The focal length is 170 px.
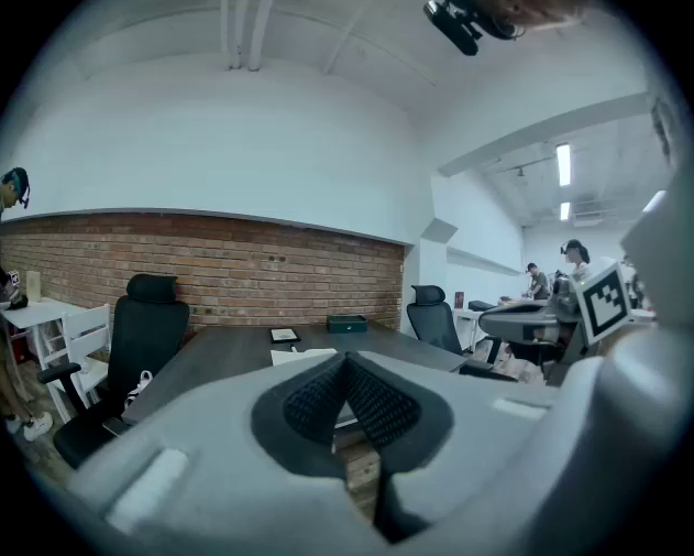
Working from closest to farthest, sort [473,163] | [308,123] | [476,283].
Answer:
[308,123] < [473,163] < [476,283]

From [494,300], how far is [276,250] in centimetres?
373.7

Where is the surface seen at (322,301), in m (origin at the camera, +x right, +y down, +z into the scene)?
(-0.172, 0.165, 1.167)

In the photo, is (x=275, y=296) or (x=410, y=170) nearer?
(x=275, y=296)

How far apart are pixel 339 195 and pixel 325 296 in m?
0.71

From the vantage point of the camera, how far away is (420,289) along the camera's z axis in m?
1.19

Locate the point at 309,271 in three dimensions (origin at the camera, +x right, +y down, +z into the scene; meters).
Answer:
(-0.257, -0.045, 1.121)

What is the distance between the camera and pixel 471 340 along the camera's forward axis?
2.15 meters

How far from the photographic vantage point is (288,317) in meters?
1.06

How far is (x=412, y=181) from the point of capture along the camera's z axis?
4.512 ft

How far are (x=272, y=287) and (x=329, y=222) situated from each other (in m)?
0.56

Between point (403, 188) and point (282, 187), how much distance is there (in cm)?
101.6

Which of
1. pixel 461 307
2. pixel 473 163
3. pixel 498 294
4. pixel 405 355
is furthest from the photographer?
pixel 498 294

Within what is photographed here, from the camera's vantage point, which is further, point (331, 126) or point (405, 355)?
point (331, 126)

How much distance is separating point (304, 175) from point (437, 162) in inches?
49.31

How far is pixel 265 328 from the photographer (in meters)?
0.95

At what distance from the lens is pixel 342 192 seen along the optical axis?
106.3cm

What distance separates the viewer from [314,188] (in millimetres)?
975

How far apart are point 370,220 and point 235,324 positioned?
1150 millimetres

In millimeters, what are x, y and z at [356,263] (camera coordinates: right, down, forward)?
(77, -112, 1283)

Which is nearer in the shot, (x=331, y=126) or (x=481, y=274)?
(x=331, y=126)

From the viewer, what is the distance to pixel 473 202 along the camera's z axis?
197.2 centimetres

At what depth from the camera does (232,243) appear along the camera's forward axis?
89.6cm
